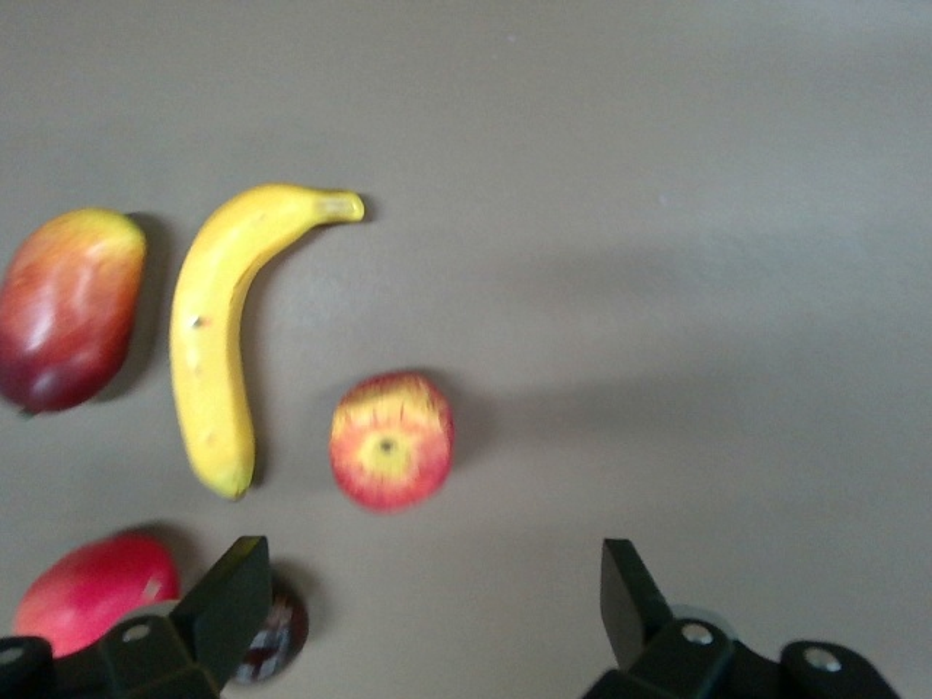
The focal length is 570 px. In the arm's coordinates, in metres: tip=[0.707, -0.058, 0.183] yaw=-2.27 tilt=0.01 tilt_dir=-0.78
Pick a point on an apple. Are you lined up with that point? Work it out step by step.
Apple: pixel (389, 439)
Where the gripper would land: (451, 456)
Gap right in the picture ≈ -0.032 m
Gap up in the picture ≈ 0.011 m
Picture right, in the arm's axes = (cos(yaw), sin(yaw)) = (cos(-2.27), sin(-2.27)) = (-0.644, -0.765)
Picture up, in the arm's axes = (-sin(yaw), cos(yaw)) = (0.765, -0.644)
Move = gap right * picture right + gap up * picture up = -0.032 * (-0.644, -0.765) + 0.011 * (0.765, -0.644) = (0.029, 0.017) m
Goal = tip + move = (0.707, -0.058) + (0.029, 0.017) = (0.736, -0.041) m
Length of the move = sqrt(0.029^2 + 0.017^2) = 0.034 m
Lined up (within 0.02 m)? 0.034 >= 0.02, so no
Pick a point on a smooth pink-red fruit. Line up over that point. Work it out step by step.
Smooth pink-red fruit: pixel (89, 594)
Where the gripper would land: (451, 456)
Gap right in the picture ≈ -0.196 m
Gap up in the picture ≈ -0.071 m
Picture right, in the arm's axes = (cos(yaw), sin(yaw)) = (cos(-2.27), sin(-2.27)) = (-0.644, -0.765)
Picture up, in the arm's axes = (-sin(yaw), cos(yaw)) = (0.765, -0.644)
Move = gap right * picture right + gap up * picture up = -0.196 * (-0.644, -0.765) + (-0.071) * (0.765, -0.644) = (0.072, 0.196) m
Goal = tip + move = (0.707, -0.058) + (0.072, 0.196) = (0.779, 0.138) m
Length of the move = sqrt(0.072^2 + 0.196^2) = 0.209 m
Lined up to begin with (within 0.02 m)? 0.209 >= 0.02, so no
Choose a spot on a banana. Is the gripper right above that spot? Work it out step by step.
Banana: pixel (226, 328)
Where the gripper would land: (451, 456)
Gap right in the picture ≈ -0.124 m
Gap up in the picture ≈ 0.070 m
Picture right, in the arm's axes = (cos(yaw), sin(yaw)) = (cos(-2.27), sin(-2.27)) = (-0.644, -0.765)
Picture up, in the arm's axes = (-sin(yaw), cos(yaw)) = (0.765, -0.644)
Move = gap right * picture right + gap up * picture up = -0.124 * (-0.644, -0.765) + 0.070 * (0.765, -0.644) = (0.133, 0.050) m
Goal = tip + move = (0.707, -0.058) + (0.133, 0.050) = (0.840, -0.008) m
Length of the move = sqrt(0.133^2 + 0.050^2) = 0.142 m
Lined up (within 0.02 m)? 0.142 >= 0.02, so no
